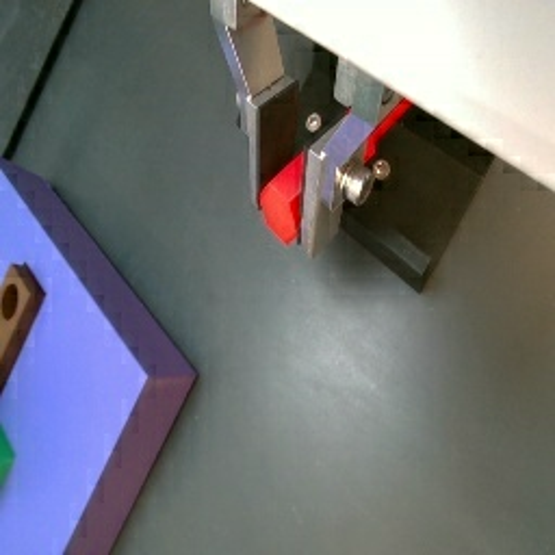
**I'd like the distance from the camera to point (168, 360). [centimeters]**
Its depth is about 22.3 centimeters.

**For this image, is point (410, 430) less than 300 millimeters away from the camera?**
yes

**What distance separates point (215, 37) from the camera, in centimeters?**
The camera is 27.5 centimeters from point (215, 37).

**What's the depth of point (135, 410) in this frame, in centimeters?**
The camera is 19.6 centimeters from point (135, 410).

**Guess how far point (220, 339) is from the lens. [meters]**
0.239 meters or so.

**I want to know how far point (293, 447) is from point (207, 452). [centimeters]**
Just about 6.3 centimeters.

